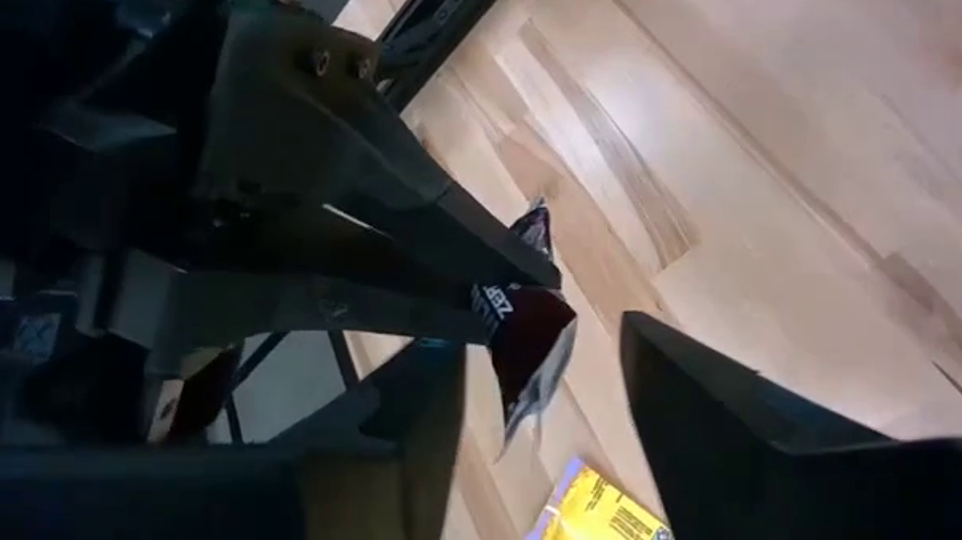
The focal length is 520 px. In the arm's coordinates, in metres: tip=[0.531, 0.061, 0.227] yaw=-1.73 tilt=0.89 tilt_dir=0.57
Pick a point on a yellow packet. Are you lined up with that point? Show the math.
Yellow packet: pixel (590, 515)
Spot straight below the gripper: (562, 340)
Offset right in the picture ~ -0.121 m, ignoring height (the point only appears right of the landing spot because of the viewpoint)
Offset up in the picture ~ -0.086 m
Picture right, in the arm's axes = (cos(yaw), sin(yaw)) = (cos(-1.73), sin(-1.73)) = (-0.159, -0.987)
Picture up, in the arm's axes = (-sin(yaw), cos(yaw)) = (0.987, -0.159)
Move = offset right * picture right + offset up * picture up = -0.121 * (-0.159, -0.987) + (-0.086) * (0.987, -0.159) = (-0.066, 0.133) m
Target = tip + move = (0.531, 0.061) + (-0.066, 0.133) = (0.465, 0.194) m
Distance to move = sqrt((-0.066)**2 + 0.133**2) = 0.148 m
Lined up (within 0.02 m)? 0.148 >= 0.02, so no
